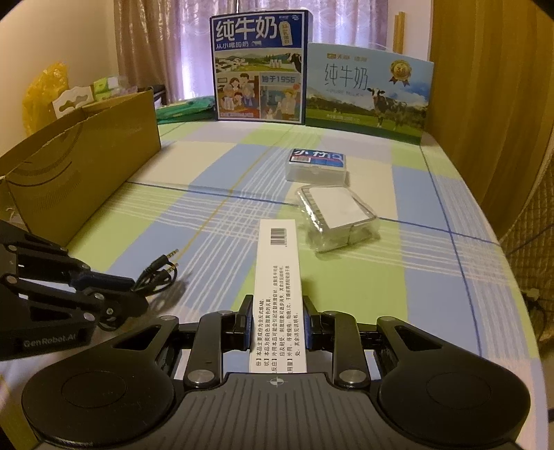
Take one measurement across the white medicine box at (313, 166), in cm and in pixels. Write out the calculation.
Actual size ≈ 8.4 cm
Opposite edges: (285, 164), (346, 170)
Size in pixels = √((346 − 285)² + (170 − 164)²) = 61 px
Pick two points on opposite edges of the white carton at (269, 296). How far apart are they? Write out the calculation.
Actual size ≈ 2.3 cm
Opposite edges: (253, 296), (301, 296)
Size in pixels = 301 − 253 = 48 px
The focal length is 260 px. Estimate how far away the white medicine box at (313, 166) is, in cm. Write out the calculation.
Distance from the camera = focal length × actual size ÷ size in pixels = 260 × 8.4 ÷ 61 = 35.8 cm
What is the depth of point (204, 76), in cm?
139.2
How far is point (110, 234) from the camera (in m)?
0.28
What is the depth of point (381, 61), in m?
0.41
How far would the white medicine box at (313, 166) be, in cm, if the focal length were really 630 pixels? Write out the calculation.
Distance from the camera = focal length × actual size ÷ size in pixels = 630 × 8.4 ÷ 61 = 86.8 cm
